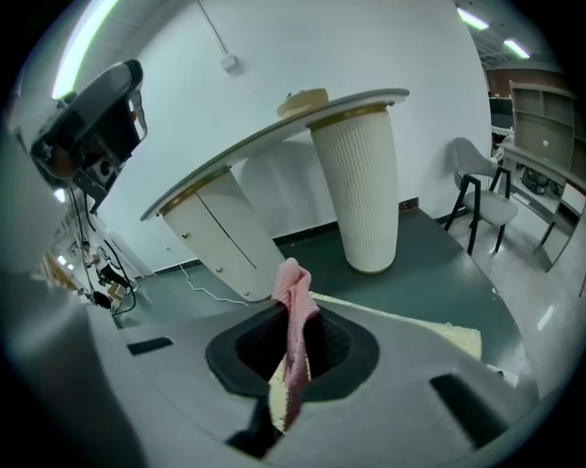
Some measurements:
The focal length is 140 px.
Question: Which one is closer up, point x=220, y=285 or point x=276, y=149?
Answer: Point x=276, y=149

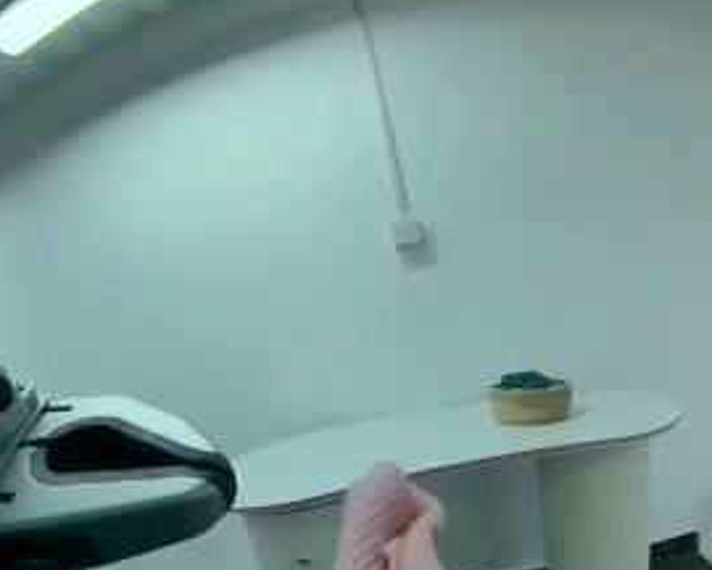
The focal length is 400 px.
Question: Which one is closer up, point x=164, y=270 or the small bowl located at x=531, y=399?
Answer: The small bowl located at x=531, y=399

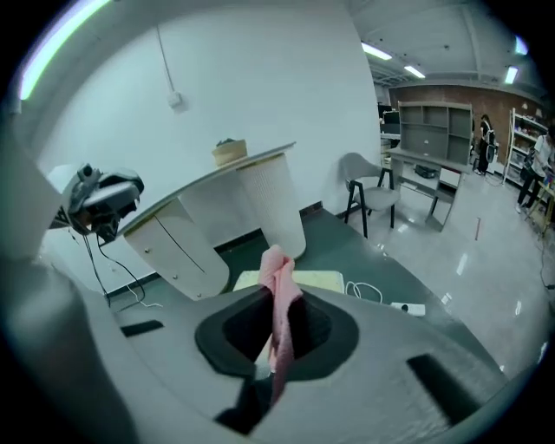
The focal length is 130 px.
Question: Which one is closer up, point x=283, y=140 or the seat located at x=316, y=280?
Answer: The seat located at x=316, y=280

